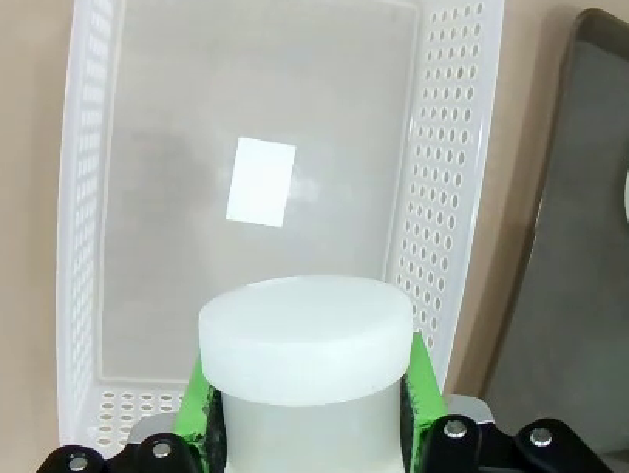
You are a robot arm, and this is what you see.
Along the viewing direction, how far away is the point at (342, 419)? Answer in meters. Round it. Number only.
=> 0.12
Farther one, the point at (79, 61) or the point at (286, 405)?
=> point at (79, 61)
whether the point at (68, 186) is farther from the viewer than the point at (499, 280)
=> no
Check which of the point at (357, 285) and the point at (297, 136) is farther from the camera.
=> point at (297, 136)
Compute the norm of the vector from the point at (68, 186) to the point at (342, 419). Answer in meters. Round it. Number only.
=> 0.17
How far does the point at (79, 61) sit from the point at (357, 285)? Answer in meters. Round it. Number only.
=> 0.16
